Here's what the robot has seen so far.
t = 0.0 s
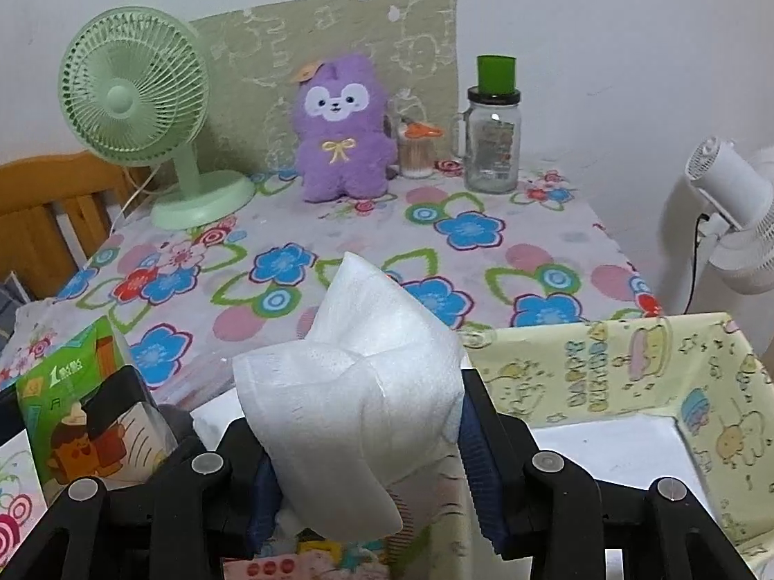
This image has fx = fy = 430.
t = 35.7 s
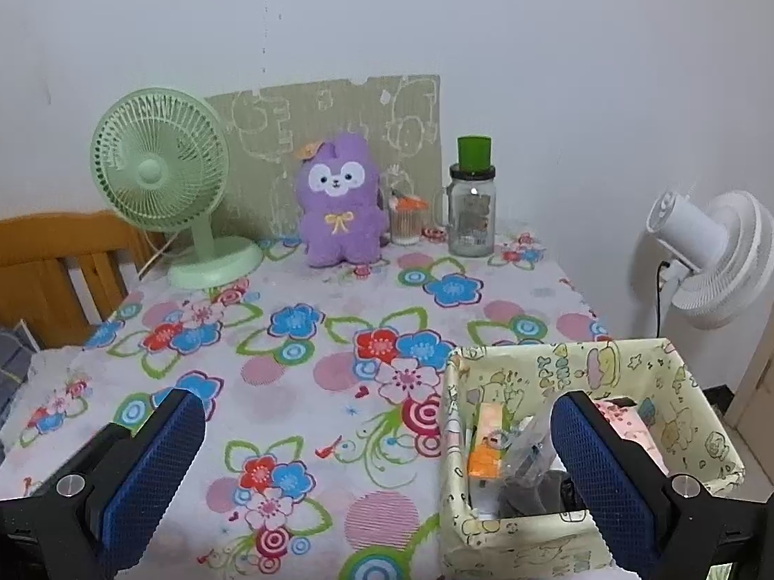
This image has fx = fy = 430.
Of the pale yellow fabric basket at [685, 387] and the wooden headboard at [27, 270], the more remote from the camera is the wooden headboard.
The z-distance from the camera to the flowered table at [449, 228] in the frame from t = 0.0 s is 50.4 centimetres.
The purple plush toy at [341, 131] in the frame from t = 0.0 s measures 12.3 centimetres across.
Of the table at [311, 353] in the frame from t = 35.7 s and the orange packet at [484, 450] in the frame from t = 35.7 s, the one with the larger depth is the table.
